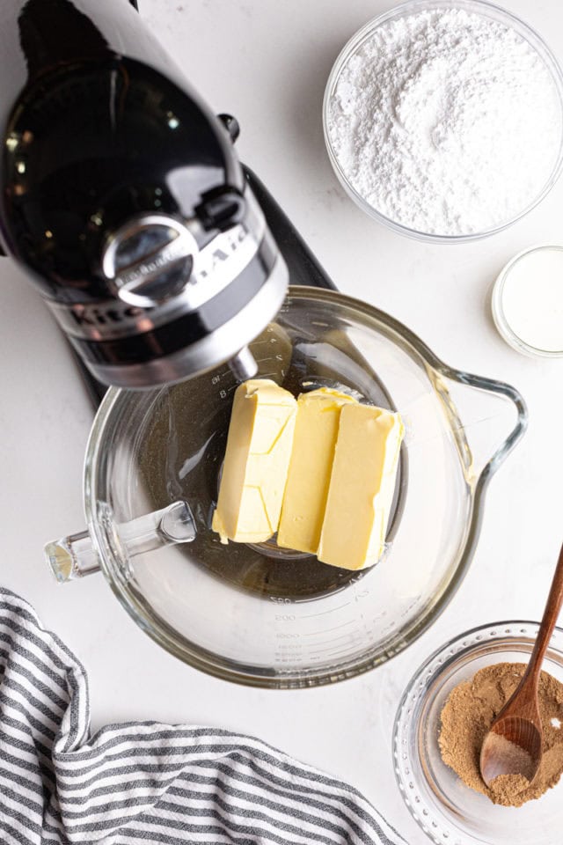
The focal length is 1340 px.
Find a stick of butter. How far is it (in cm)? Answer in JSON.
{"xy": [310, 468], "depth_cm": 84.7}
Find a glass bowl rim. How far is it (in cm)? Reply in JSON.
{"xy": [302, 677], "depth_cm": 85.9}
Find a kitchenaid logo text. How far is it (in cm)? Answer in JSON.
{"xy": [186, 301], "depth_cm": 64.4}
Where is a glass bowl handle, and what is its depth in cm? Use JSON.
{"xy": [130, 538], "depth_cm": 85.1}
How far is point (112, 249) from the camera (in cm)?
62.0
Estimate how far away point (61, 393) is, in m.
0.916
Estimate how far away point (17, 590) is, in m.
0.928
